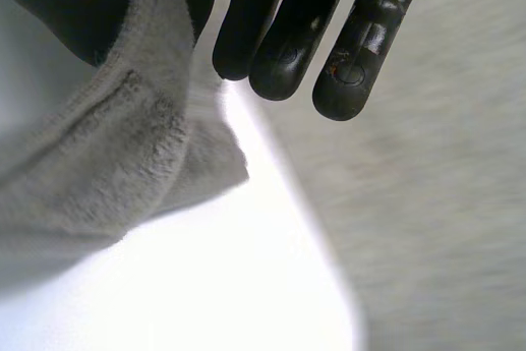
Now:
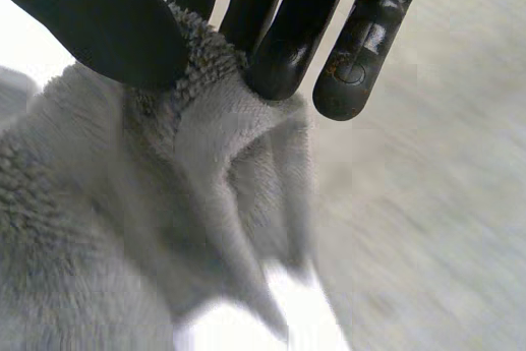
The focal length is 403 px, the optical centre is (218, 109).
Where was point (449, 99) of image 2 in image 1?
out of view
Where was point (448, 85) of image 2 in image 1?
out of view
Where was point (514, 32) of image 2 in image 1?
out of view
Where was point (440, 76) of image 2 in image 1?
out of view
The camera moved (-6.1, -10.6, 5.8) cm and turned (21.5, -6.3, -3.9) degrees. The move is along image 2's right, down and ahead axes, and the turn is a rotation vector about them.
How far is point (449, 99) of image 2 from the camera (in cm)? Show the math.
In image 1: out of view, so can't triangulate
Estimated depth ≈ 56.9 cm
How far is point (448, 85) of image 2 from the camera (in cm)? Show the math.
In image 1: out of view, so can't triangulate
Estimated depth ≈ 57.4 cm
